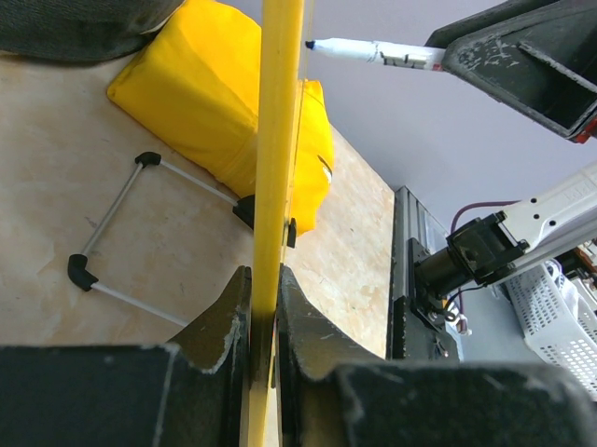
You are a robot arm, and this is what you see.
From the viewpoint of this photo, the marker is 19 centimetres away.
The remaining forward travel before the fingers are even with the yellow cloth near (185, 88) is 26 centimetres.
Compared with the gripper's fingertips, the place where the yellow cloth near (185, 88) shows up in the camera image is higher.
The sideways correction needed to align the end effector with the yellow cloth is 7 centimetres left.
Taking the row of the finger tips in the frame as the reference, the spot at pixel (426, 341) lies below it.
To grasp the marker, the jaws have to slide right.
